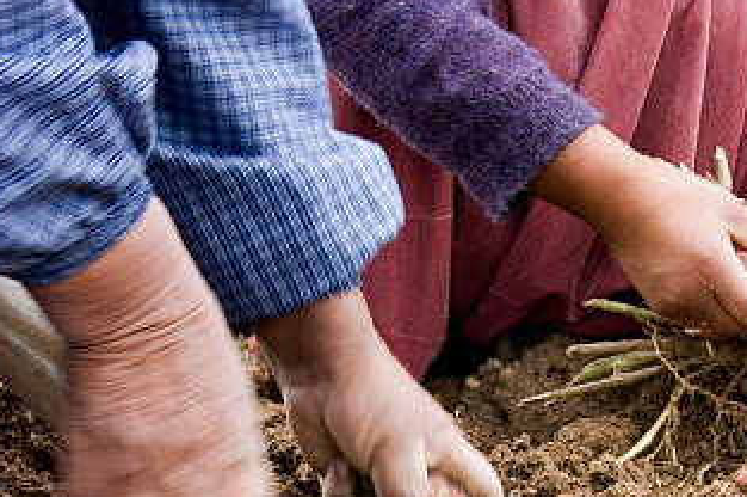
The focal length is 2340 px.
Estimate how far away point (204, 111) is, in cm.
116.3
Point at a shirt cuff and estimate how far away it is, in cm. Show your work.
Pixel: (280, 221)
Edge pixels: (177, 223), (402, 218)
Size in pixels = √((402 - 177)² + (223 - 218)²) = 225 px
Actual size ≈ 11.3 cm
Distance = focal length · actual size / size in pixels = 2340 · 11.3 / 225 = 117.5 cm
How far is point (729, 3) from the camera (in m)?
1.56
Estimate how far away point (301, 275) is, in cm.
118.3
